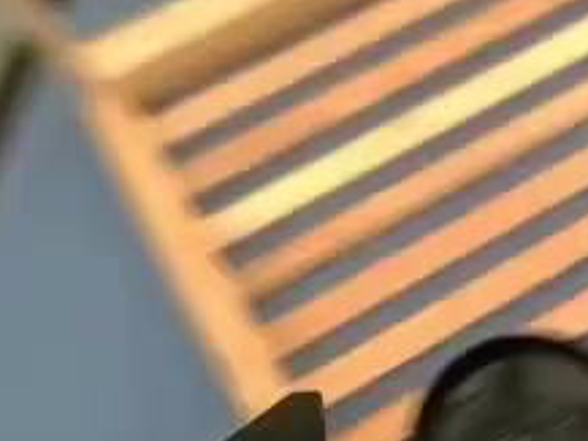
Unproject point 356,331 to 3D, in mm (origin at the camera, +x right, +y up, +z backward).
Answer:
(25, -44, -352)

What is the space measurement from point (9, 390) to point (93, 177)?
94 millimetres

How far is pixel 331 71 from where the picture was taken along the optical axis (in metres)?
0.397

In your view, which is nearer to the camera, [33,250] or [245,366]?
[245,366]

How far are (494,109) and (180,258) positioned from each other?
14.2cm

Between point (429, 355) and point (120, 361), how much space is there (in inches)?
4.87

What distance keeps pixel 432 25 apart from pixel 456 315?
13.3 cm

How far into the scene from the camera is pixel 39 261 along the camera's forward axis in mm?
397

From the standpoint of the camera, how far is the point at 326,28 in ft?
1.322

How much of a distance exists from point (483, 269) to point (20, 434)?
193 mm

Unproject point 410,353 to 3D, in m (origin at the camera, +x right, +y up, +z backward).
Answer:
(0.045, -0.052, -0.341)

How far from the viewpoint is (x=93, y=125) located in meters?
0.414

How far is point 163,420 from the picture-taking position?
0.360 m

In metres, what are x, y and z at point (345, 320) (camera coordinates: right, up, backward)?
(0.021, -0.040, -0.353)

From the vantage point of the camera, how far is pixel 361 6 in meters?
0.403

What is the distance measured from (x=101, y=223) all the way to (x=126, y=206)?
0.039 feet

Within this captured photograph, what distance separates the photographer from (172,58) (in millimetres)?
396

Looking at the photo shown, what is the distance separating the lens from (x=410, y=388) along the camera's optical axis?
33.8 cm

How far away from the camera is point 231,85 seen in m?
0.402
